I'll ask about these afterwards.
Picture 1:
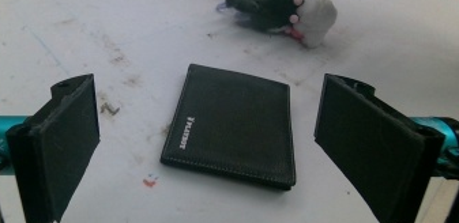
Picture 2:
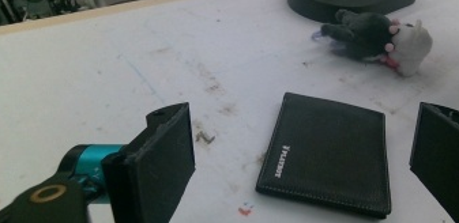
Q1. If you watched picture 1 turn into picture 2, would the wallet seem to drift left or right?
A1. right

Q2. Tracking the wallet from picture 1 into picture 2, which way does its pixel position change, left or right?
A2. right

